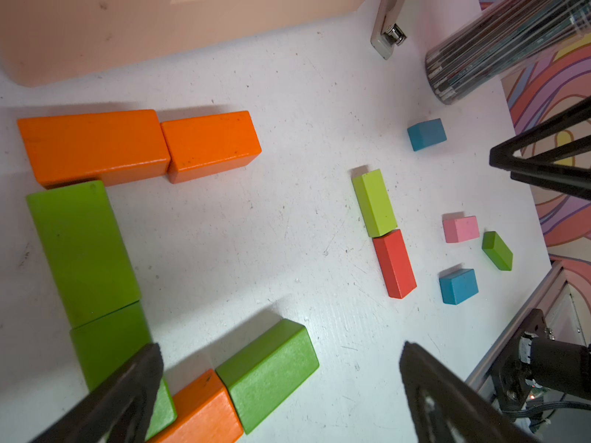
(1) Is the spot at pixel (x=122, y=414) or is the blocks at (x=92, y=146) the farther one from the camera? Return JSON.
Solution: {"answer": "blocks at (x=92, y=146)"}
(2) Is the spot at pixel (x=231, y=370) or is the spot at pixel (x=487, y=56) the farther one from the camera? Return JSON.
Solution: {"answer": "spot at pixel (x=487, y=56)"}
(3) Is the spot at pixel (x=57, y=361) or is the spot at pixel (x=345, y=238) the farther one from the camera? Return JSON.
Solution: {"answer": "spot at pixel (x=345, y=238)"}
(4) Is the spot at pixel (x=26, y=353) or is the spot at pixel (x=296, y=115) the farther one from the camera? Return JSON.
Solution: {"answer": "spot at pixel (x=296, y=115)"}
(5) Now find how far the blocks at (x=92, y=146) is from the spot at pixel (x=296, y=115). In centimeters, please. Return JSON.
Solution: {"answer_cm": 15.7}
